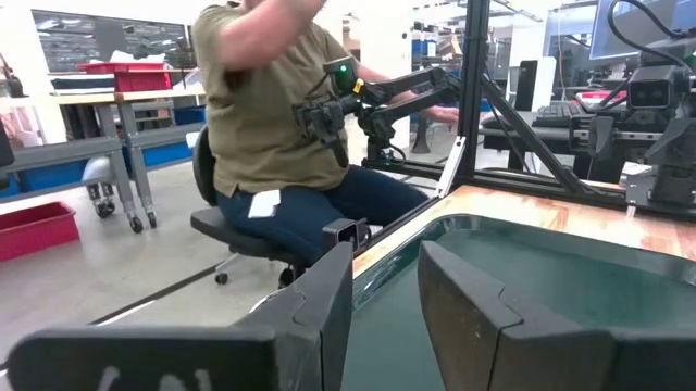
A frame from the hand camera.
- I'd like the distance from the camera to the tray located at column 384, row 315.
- It's roughly 38.4 centimetres from the lens.
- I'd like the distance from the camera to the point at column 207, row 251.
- It's roughly 203.4 centimetres from the lens.
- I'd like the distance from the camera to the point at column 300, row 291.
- It's roughly 7.3 centimetres from the lens.
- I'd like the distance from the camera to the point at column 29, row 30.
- It's roughly 337.9 centimetres from the lens.
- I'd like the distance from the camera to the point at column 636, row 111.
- It's roughly 48.9 centimetres from the lens.
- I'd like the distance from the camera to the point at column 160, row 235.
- It's roughly 225.1 centimetres from the lens.
